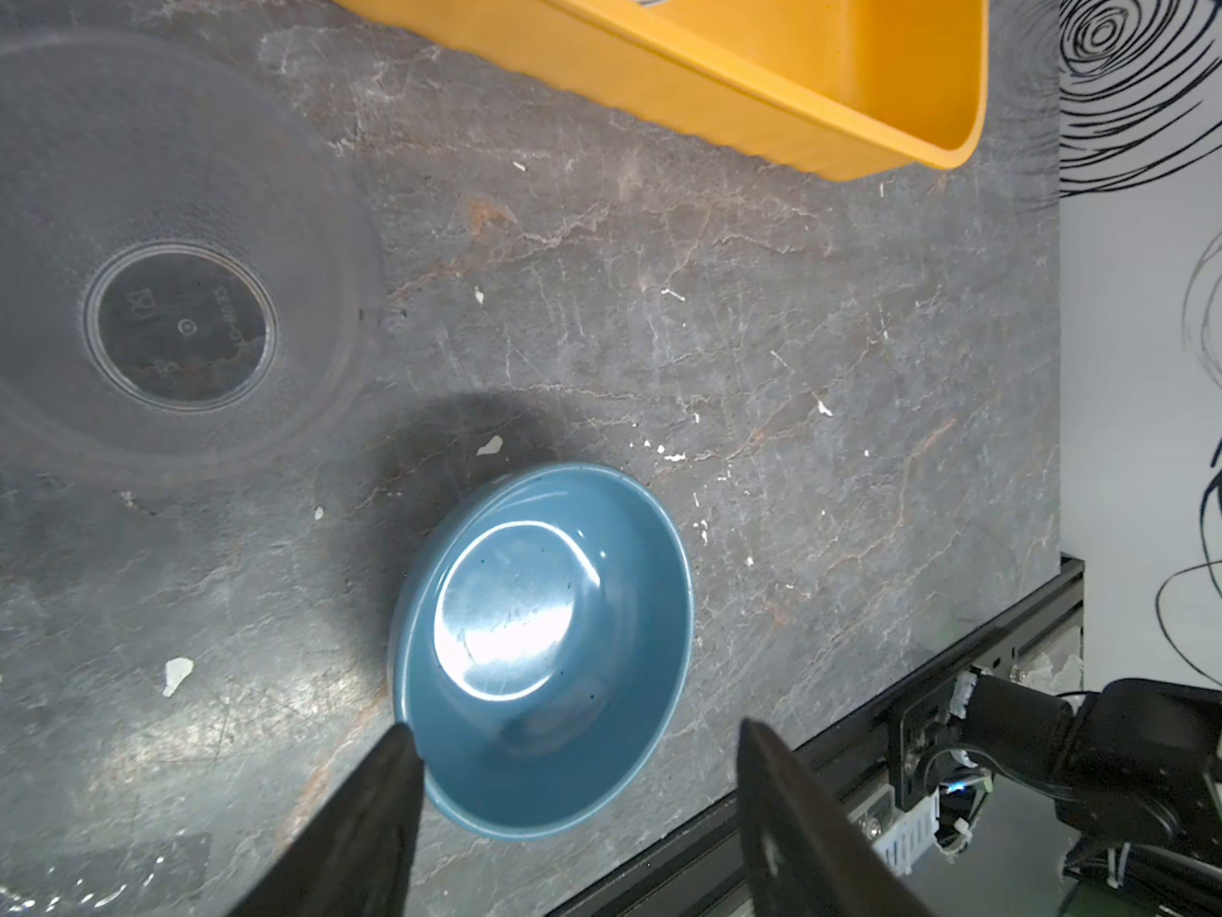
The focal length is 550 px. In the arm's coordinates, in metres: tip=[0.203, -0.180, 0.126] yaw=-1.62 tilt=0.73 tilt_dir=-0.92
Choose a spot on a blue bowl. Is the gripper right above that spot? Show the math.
Blue bowl: pixel (539, 646)
Spot straight below the gripper: (419, 615)
Gap right in the picture ~ 0.062 m
Gap up in the picture ~ -0.034 m
Picture right, in the arm's axes = (cos(yaw), sin(yaw)) = (cos(-1.62), sin(-1.62)) = (-0.049, -0.999)
Picture up, in the arm's axes = (-sin(yaw), cos(yaw)) = (0.999, -0.049)
Move = gap right * picture right + gap up * picture up = 0.062 * (-0.049, -0.999) + (-0.034) * (0.999, -0.049) = (-0.037, -0.060) m
New position = tip + move = (0.203, -0.180) + (-0.037, -0.060) = (0.166, -0.240) m
Distance to move = sqrt((-0.037)**2 + (-0.060)**2) = 0.070 m
Lined up (within 0.02 m)? 0.070 >= 0.02, so no
